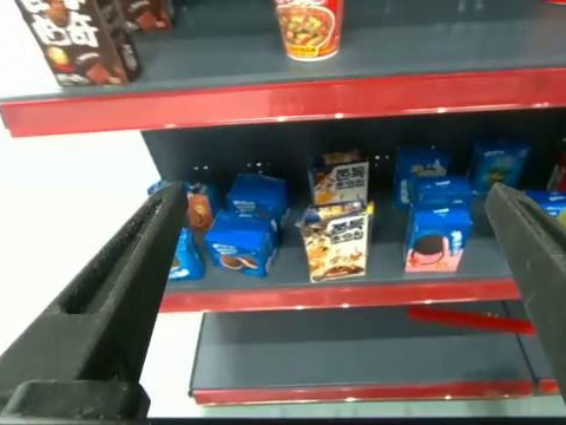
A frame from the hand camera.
distance from camera to the blue boxes at <248, 231>?
A. 139.5 cm B. 71.4 cm
-> B
Determine whether the point at <488, 298> or the point at <211, 365> is closer to the camera.
A. the point at <211, 365> B. the point at <488, 298>
-> B
Estimate the distance that separates the blue boxes at <248, 231> and the point at <395, 292>.
A. 43.0 cm B. 63.3 cm C. 19.9 cm D. 29.3 cm
-> D
